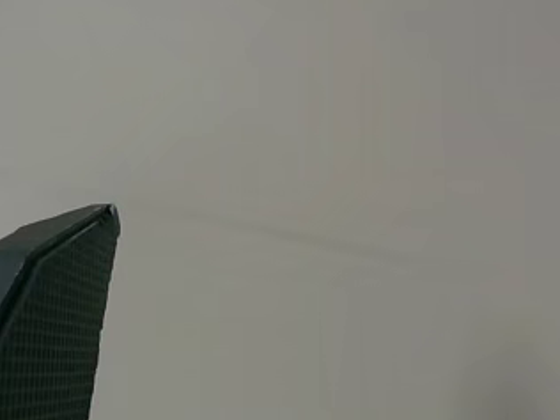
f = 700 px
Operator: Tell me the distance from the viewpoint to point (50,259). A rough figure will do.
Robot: Approximately 8 centimeters
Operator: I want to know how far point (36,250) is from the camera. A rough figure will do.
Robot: Approximately 8 centimeters
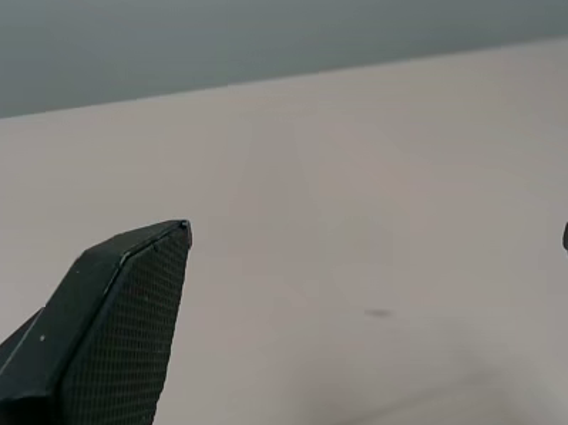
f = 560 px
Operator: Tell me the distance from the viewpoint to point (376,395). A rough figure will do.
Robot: Approximately 19 centimeters
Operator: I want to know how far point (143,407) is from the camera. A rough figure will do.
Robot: Approximately 8 centimeters
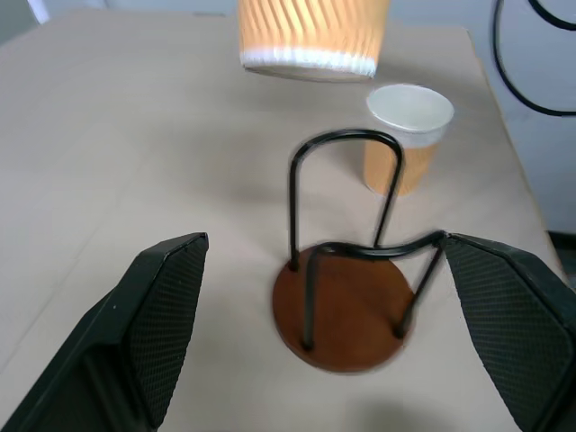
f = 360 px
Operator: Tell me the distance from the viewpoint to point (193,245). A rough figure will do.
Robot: Approximately 9 centimeters
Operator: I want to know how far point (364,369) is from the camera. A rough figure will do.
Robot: Approximately 23 centimeters
